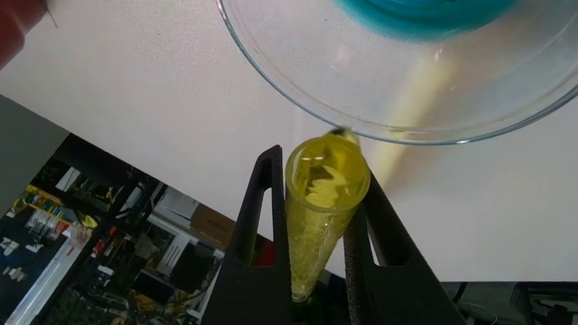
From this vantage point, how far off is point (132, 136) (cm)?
around 35.9 cm

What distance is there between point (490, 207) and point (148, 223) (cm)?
around 287.3 cm

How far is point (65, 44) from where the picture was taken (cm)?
around 25.0 cm

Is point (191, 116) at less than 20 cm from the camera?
no

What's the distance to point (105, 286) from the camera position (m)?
around 2.471 m

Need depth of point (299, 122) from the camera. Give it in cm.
around 20.6 cm

